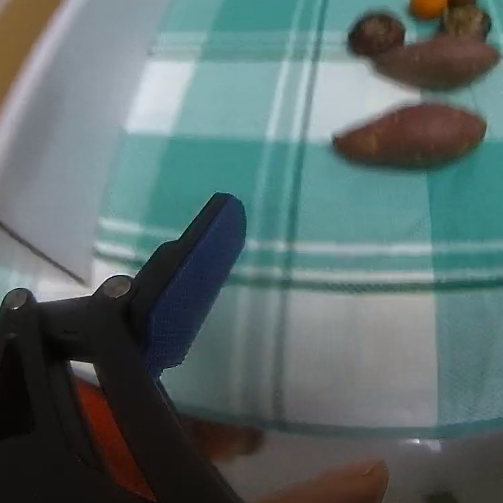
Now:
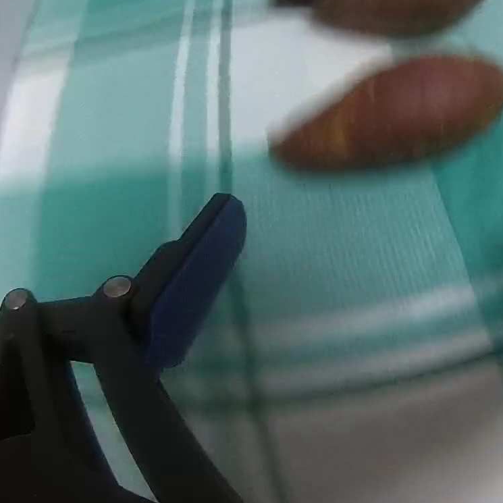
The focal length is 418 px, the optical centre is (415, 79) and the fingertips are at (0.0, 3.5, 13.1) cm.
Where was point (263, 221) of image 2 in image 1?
[316, 182]
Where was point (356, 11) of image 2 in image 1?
[402, 68]
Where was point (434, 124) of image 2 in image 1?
[428, 147]
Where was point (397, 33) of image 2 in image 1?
[425, 86]
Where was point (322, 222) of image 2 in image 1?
[352, 189]
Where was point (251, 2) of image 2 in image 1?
[334, 48]
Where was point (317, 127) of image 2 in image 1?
[362, 134]
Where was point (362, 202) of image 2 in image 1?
[379, 183]
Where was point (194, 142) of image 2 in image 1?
[284, 129]
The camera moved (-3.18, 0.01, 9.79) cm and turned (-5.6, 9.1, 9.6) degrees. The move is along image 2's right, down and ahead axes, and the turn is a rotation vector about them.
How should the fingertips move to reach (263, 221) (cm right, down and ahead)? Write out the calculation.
Match in image 1: (316, 182)
Lens distortion: too large to triangulate
Depth ≈ 13.7 cm
Right of the camera ≈ -5.4 cm
Down from the camera ≈ 5.1 cm
From the fingertips = (right, down, depth) - fingertips = (-5.4, 5.1, 13.7) - (0.0, 3.5, 13.1) = (-5.4, 1.6, 0.6) cm
Would closing now pinch that exact spot? no
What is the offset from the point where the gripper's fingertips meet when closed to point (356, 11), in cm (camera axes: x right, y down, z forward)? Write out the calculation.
Match in image 1: (402, 68)
Lens distortion: small
Without the rotation = (402, 68) rotated by (5.6, -9.1, -9.6) degrees = (329, 34)
Disparity in x = 329 - 356 = -27 px
Pixels from centre = 329 - 415 = -86 px
Depth = (focal length * move right - pixels from centre * move ahead) / disparity = (418 * (-3.18) - (-86) * 9.79) / (-27) = (-1329.24 - (-841.94)) / (-27) = -487.3 / (-27) = 18.0 cm
Right of the camera = (x - centre x) * depth / focal length = (356 - 415) * 18.0 / 418 = -2.5 cm
Down from the camera = (y - centre y) * depth / focal length = (11 - 79) * 18.0 / 418 = -2.9 cm
From the fingertips = (right, down, depth) - fingertips = (-2.5, -2.9, 18.0) - (0.0, 3.5, 13.1) = (-2.5, -6.4, 4.9) cm
Would closing now pinch that exact spot? no
